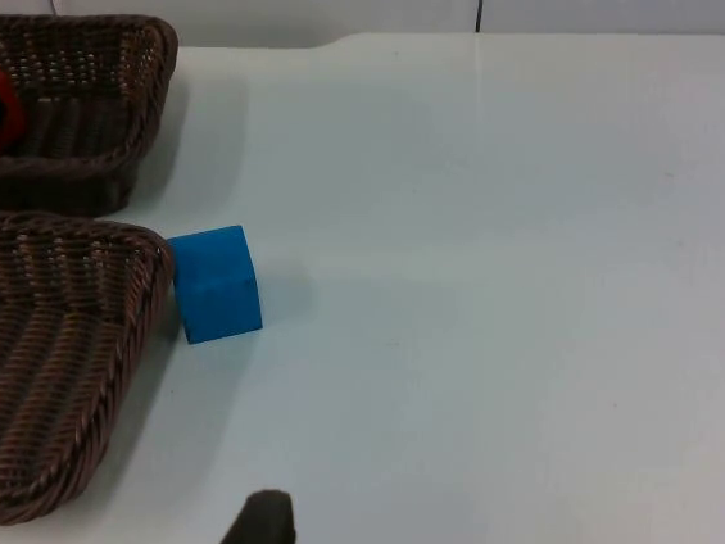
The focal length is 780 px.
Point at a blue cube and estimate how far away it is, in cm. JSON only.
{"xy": [217, 284], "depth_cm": 46.6}
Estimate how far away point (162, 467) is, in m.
0.442
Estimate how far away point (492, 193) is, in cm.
58.2
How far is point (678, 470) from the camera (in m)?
0.431
